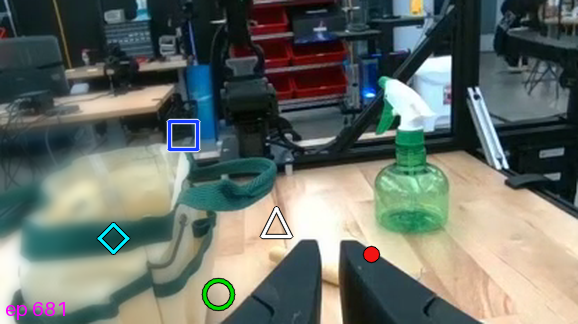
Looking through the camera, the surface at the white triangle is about fifty-seven centimetres away.
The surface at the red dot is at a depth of nine centimetres.
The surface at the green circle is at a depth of forty-three centimetres.
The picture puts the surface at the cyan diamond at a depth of twenty-five centimetres.
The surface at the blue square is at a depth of two hundred thirty-one centimetres.
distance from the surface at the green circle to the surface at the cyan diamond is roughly twenty centimetres
